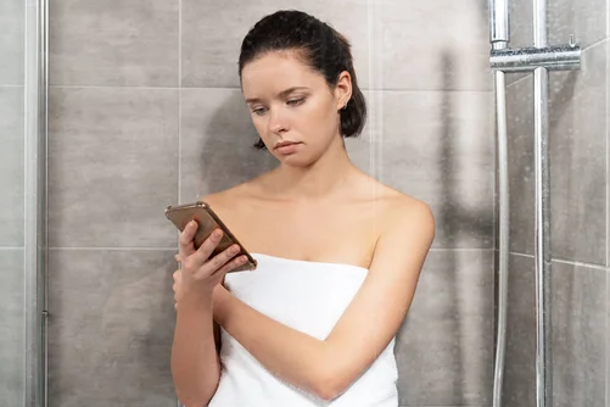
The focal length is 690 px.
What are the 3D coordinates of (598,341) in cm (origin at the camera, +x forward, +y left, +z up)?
(83, -36, -17)

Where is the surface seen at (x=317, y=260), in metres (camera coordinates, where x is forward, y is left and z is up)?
(0.82, -0.01, -0.07)

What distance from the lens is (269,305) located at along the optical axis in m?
0.81

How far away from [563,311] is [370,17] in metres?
0.44

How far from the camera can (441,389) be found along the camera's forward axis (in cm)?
85

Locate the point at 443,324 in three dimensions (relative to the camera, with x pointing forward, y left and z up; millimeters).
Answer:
(848, -172, -150)

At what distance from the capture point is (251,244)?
81 centimetres

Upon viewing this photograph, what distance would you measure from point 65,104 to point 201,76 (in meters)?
0.17

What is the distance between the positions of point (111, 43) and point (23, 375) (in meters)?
0.44

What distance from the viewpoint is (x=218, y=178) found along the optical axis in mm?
842

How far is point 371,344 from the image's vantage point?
80 cm

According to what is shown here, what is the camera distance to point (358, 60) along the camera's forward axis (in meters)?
0.84

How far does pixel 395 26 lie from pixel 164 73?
0.96ft

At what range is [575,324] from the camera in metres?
0.86

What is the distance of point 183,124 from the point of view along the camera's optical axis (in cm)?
86

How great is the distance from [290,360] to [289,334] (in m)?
0.03

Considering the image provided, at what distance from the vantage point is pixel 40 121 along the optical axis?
863 millimetres

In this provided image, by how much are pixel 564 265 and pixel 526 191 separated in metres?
0.10
